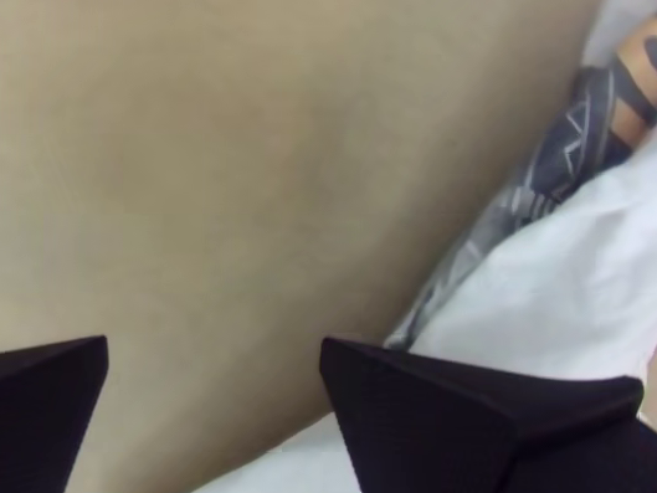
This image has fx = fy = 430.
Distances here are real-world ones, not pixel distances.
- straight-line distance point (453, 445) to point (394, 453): 2 cm
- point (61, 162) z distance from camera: 18 cm
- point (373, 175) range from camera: 20 cm
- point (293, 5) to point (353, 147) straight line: 9 cm
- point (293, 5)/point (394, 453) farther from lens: Point (293, 5)
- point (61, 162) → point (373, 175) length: 15 cm
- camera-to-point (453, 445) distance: 7 cm
